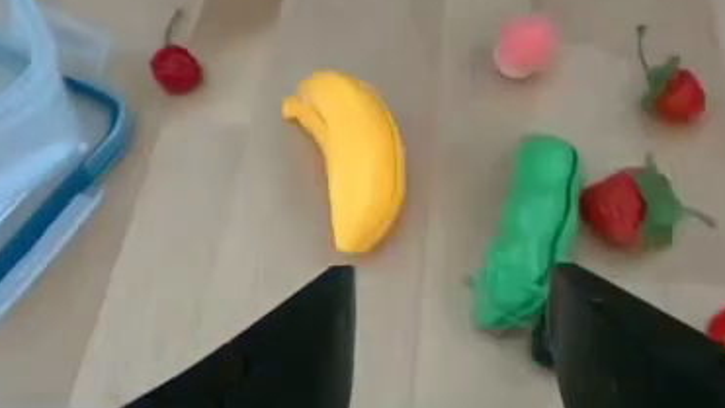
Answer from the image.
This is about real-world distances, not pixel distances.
The point at [598, 55] lies at a distance from the point at [139, 43] of about 24.9 cm.
In this image, the depth of the point at [512, 36] is roughly 30.2 cm.
The point at [139, 43] has a depth from the camera of 35.6 cm.
The distance from the camera to the point at [509, 12] comes out to 33.8 cm.
Seen from the camera, the point at [423, 38] lies at a depth of 33.6 cm.
The estimated depth of the point at [598, 55] from the camera is 31.7 cm.
Measured in 3D, the distance from the point at [135, 291] to the point at [512, 36] is 21.0 cm.
The point at [135, 291] appears at a camera distance of 27.9 cm.
